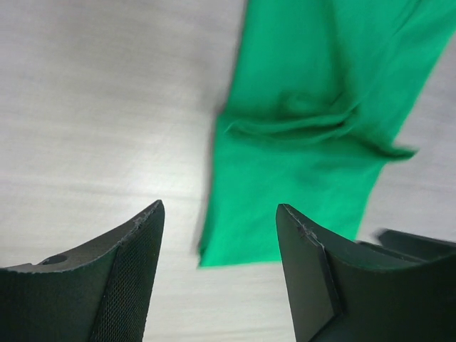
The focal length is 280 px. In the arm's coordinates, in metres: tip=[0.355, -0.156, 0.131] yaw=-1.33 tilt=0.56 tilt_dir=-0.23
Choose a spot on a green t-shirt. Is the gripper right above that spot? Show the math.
Green t-shirt: pixel (313, 136)
Going straight down, the gripper lands at: (187, 146)
Error right in the image: about 0.120 m
Error up in the image: about 0.003 m
Image right, in the arm's axes = (cos(yaw), sin(yaw)) = (cos(-1.33), sin(-1.33)) = (0.238, -0.971)
Image up, in the arm's axes = (-sin(yaw), cos(yaw)) = (0.971, 0.238)
Move = error right * image right + error up * image up = 0.120 * (0.238, -0.971) + 0.003 * (0.971, 0.238) = (0.031, -0.116) m
Target = tip + move = (0.355, -0.156) + (0.031, -0.116) = (0.386, -0.272) m
Length of the move = sqrt(0.031^2 + (-0.116)^2) = 0.120 m
Lined up (within 0.02 m)? 0.120 >= 0.02, so no
